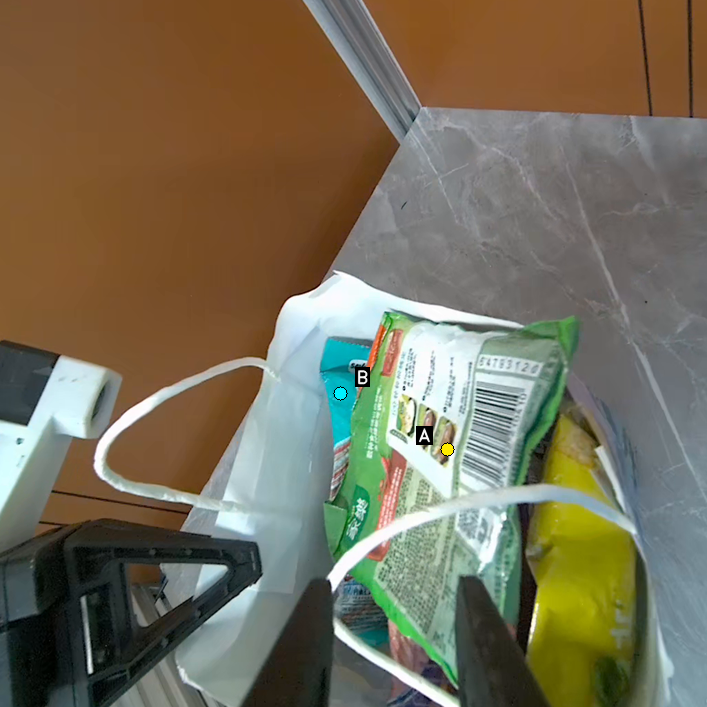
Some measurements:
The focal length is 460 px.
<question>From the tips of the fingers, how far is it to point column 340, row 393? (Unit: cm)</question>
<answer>18.2</answer>
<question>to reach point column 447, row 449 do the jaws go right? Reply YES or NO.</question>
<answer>YES</answer>
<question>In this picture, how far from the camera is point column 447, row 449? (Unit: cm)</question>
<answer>18.6</answer>
